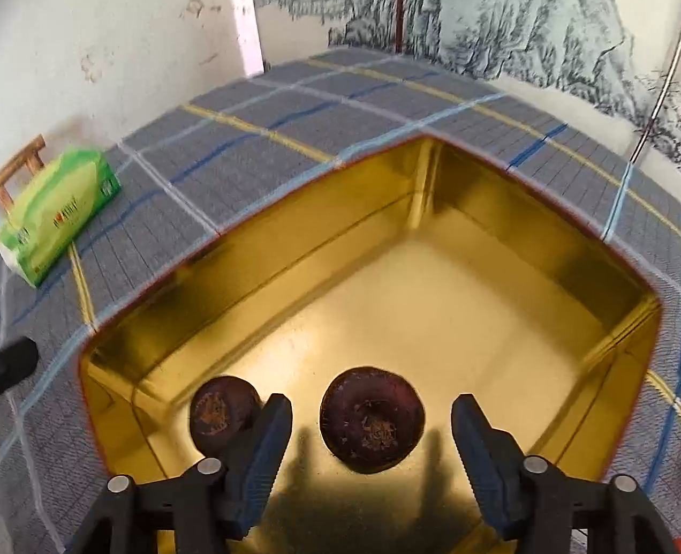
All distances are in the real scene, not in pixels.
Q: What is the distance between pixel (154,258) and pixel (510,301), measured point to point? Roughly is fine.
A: Approximately 23 centimeters.
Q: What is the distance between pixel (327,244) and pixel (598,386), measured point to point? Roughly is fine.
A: Approximately 18 centimeters.
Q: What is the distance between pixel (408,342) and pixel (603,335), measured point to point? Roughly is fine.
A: Approximately 12 centimeters.
